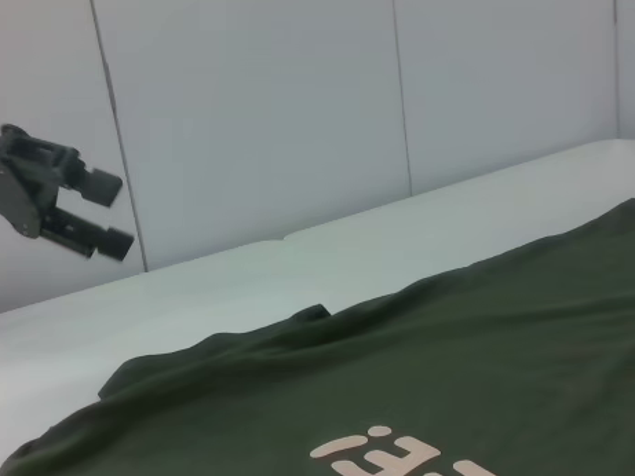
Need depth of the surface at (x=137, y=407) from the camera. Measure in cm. ~52.7 centimeters
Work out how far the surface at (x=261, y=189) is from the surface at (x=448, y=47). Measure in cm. ~32.9 centimeters
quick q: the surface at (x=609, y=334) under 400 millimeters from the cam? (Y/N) N
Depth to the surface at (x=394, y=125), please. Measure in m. ~1.104 meters
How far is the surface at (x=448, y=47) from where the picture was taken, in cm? ~113.0 centimeters
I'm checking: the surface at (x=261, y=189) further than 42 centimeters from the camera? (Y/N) Y
